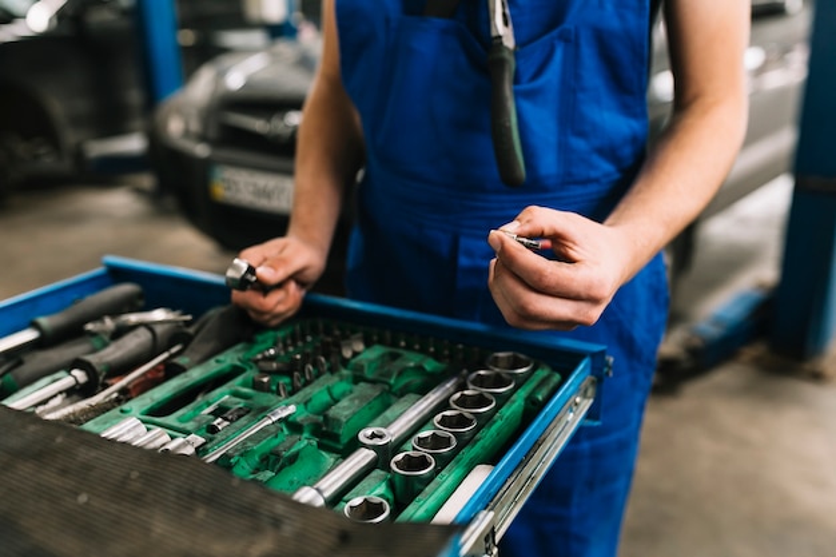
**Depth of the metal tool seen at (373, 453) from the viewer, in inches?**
Roughly 30.8 inches from the viewpoint.

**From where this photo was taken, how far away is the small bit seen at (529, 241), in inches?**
It's roughly 32.5 inches from the lens.

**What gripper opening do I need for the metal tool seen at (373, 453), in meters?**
Something like 0.019 meters.

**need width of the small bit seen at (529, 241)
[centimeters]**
That'd be about 0.7 centimeters.

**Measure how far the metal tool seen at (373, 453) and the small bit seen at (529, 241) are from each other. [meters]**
0.189 meters

